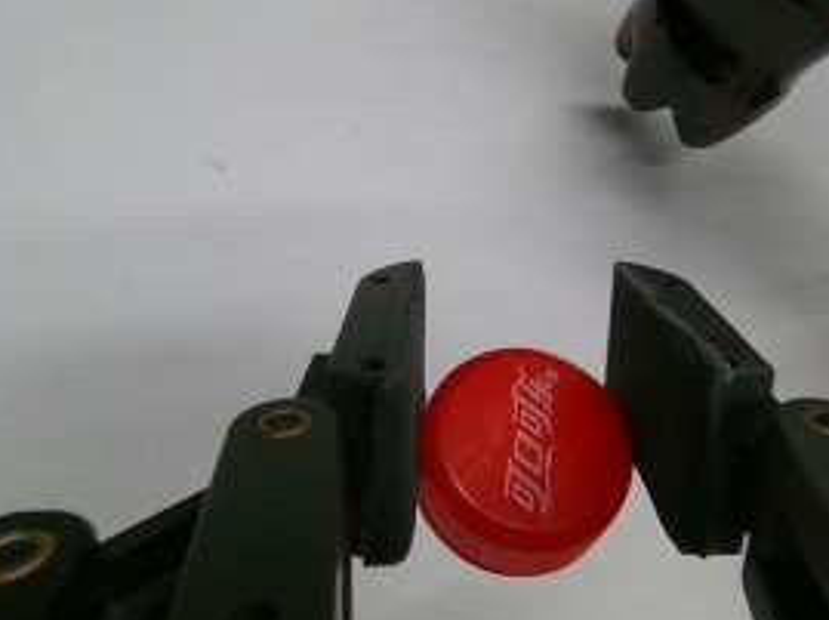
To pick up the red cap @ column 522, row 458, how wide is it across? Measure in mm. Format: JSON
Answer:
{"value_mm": 29}
